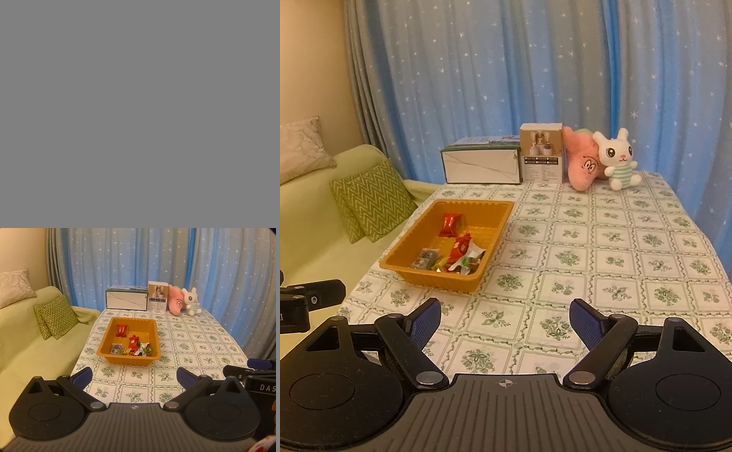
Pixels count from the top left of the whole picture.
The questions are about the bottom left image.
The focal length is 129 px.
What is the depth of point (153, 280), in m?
1.036
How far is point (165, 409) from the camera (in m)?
0.057
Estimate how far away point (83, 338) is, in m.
1.131
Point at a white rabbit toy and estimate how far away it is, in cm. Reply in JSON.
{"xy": [192, 302], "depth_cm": 77.5}
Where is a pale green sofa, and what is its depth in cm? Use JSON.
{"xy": [31, 348], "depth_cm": 94.4}
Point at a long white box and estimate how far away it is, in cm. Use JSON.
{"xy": [127, 302], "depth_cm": 82.1}
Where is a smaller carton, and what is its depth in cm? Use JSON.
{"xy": [158, 297], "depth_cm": 80.6}
